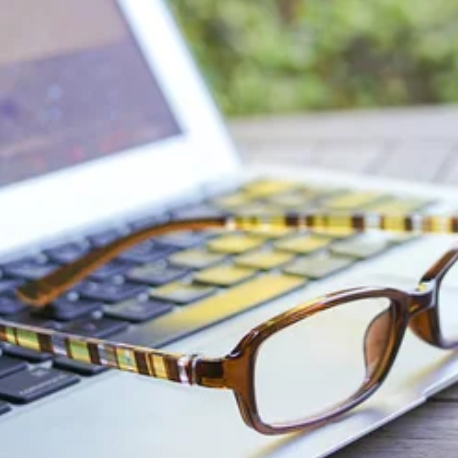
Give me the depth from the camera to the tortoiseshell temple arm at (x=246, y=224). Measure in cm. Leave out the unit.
57.3
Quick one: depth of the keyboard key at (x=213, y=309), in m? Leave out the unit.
0.528
